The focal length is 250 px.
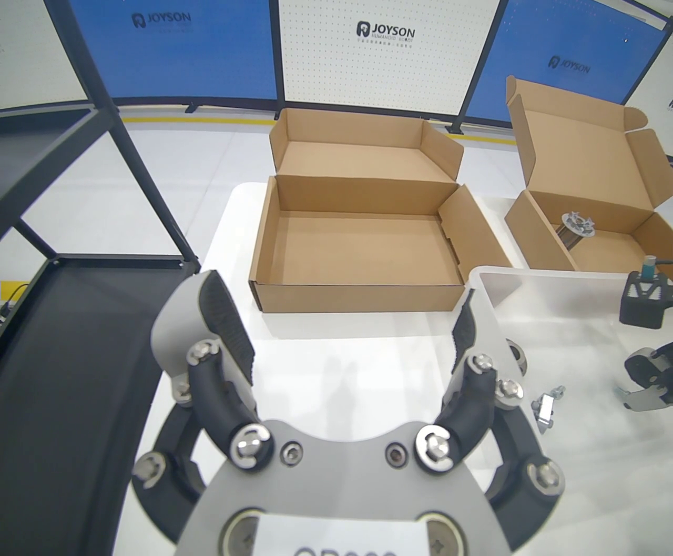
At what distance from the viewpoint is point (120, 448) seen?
36.4cm

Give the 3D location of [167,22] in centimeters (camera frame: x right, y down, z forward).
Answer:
(-95.1, -146.7, 129.5)

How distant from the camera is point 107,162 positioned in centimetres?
140.6

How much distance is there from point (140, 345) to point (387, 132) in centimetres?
65.4

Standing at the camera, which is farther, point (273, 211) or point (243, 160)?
point (243, 160)

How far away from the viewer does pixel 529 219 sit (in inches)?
16.07

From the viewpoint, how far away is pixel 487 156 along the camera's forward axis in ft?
6.125

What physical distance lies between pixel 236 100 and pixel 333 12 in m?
0.794

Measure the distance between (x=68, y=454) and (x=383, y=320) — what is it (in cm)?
52.5

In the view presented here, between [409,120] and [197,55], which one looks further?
[197,55]

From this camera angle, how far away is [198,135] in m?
1.630

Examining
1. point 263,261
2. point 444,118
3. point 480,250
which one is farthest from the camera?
point 444,118

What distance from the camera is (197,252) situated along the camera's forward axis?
1048 millimetres

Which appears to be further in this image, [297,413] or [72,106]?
[72,106]

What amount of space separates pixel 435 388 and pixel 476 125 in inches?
103.91

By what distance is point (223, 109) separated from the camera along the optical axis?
1.867 meters

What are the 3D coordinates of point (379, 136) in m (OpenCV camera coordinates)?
(0.100, -0.308, 0.534)

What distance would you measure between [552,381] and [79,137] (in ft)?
2.214

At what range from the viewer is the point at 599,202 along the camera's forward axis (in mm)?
441

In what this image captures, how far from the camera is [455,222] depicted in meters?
0.409

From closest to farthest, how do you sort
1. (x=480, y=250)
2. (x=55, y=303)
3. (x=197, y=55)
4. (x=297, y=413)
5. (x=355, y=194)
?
(x=297, y=413) → (x=480, y=250) → (x=355, y=194) → (x=55, y=303) → (x=197, y=55)

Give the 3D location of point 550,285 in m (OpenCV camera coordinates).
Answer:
(0.260, 0.007, 0.290)

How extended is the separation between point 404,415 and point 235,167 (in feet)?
5.115
